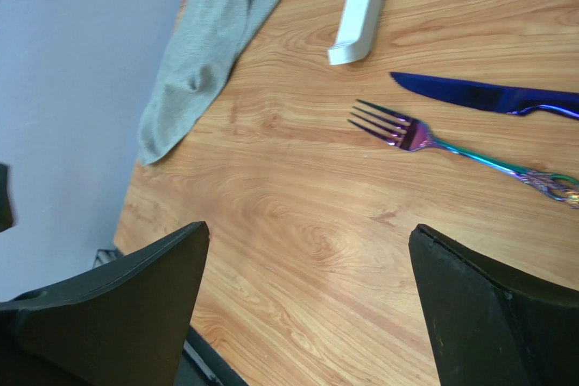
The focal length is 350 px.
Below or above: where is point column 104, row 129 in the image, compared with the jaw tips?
above
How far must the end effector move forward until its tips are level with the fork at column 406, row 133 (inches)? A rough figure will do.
5
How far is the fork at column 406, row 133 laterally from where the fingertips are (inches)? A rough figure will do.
3 to the right
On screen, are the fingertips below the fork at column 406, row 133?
yes
